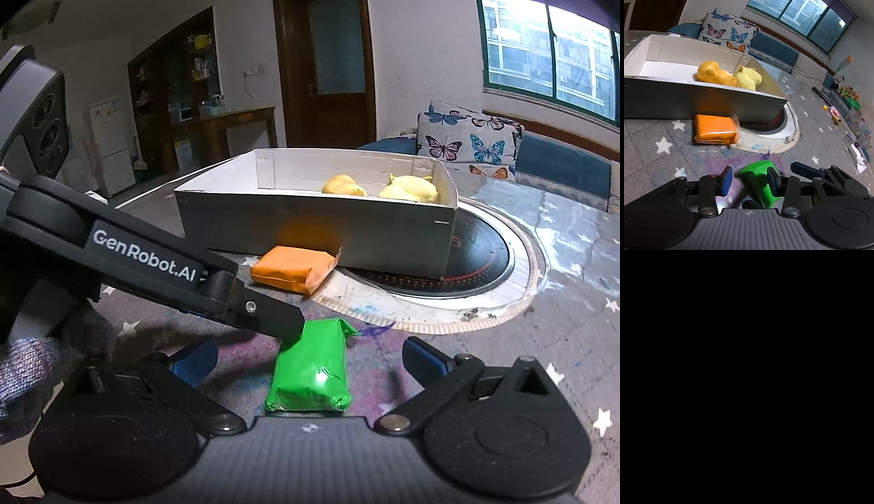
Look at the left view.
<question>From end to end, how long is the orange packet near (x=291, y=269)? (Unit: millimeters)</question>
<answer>about 68 millimetres</answer>
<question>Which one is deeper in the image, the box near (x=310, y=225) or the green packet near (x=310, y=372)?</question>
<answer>the box</answer>
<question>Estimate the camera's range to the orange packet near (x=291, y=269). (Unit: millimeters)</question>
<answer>about 230 millimetres</answer>
